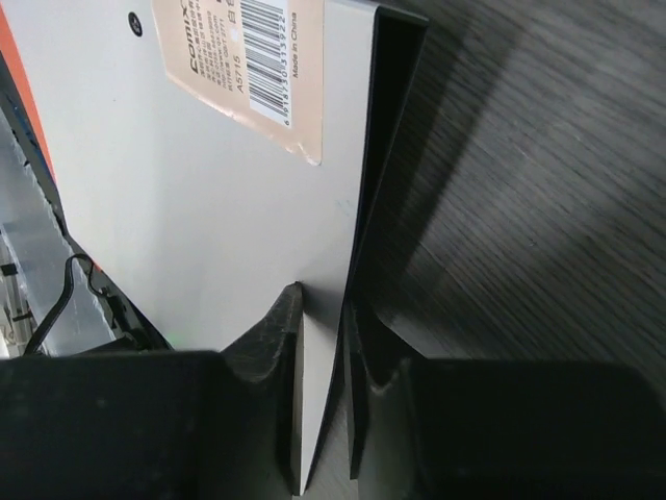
- If I'm looking through this camera, how far away is the spot at pixel (639, 215)? Roughly is fine.
- Estimated at 90 mm.
- Can you tell if the spot at pixel (128, 341) is closer to the camera than the spot at pixel (215, 290)? Answer yes or no.
- No.
- What's the depth to the spot at pixel (377, 276)? Roughly is fine.
- The depth is 149 mm.
- What's the z-distance of the spot at pixel (586, 402) from the camera? Roughly is fine.
- Approximately 32 mm.
- Could you figure out which of the spot at pixel (173, 322) and the spot at pixel (251, 297) is farther away?
- The spot at pixel (173, 322) sits farther back.
